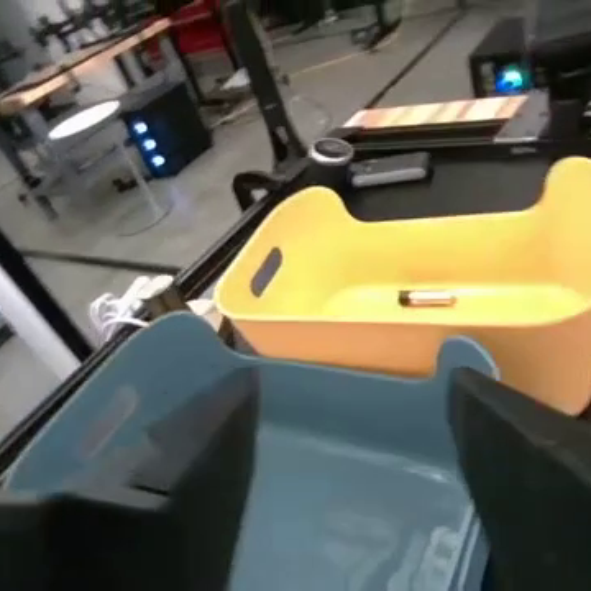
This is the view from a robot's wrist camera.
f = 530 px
Along the approach direction, how far must the gripper still advance to reach the blue bin at (x=358, y=514)?
Options: 8 cm | 13 cm | 31 cm | 20 cm
20 cm
What move in the plane at right angles to the fingers makes the tool tip face the blue bin at (x=358, y=514) head-on?
Options: 3 cm right and 21 cm down | 3 cm right and 21 cm up | 3 cm left and 21 cm down | 3 cm left and 21 cm up
3 cm right and 21 cm down
